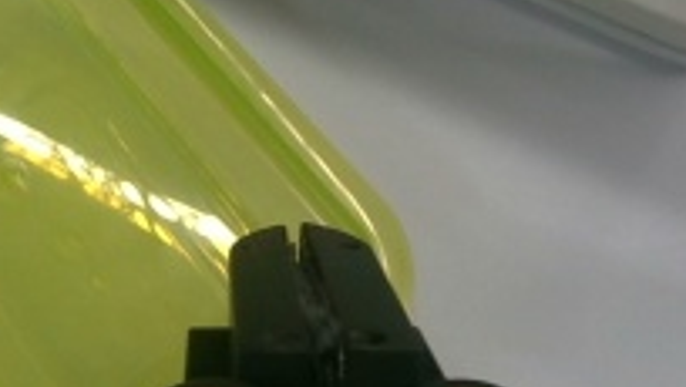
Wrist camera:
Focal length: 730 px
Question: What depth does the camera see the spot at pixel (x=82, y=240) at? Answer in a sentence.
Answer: The range from the camera to the spot at pixel (x=82, y=240) is 18.5 cm.

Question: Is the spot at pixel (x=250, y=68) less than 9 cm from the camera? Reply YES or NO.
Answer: NO

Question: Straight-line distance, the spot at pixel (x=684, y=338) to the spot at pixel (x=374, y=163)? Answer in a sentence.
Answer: The 3D distance between the spot at pixel (x=684, y=338) and the spot at pixel (x=374, y=163) comes to 8.8 cm.

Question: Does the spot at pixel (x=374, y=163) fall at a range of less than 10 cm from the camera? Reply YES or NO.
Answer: NO

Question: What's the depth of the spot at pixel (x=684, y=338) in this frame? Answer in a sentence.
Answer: The spot at pixel (x=684, y=338) appears at a camera distance of 19.2 cm.

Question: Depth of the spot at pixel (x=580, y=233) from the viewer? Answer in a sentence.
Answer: Relative to the camera, the spot at pixel (x=580, y=233) sits at a depth of 20.0 cm.

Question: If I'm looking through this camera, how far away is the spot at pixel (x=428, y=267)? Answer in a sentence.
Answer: From the look of it, the spot at pixel (x=428, y=267) is 19.4 cm from the camera.

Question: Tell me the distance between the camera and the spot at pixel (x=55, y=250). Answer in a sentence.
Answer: The estimated depth of the spot at pixel (x=55, y=250) from the camera is 18.3 cm.

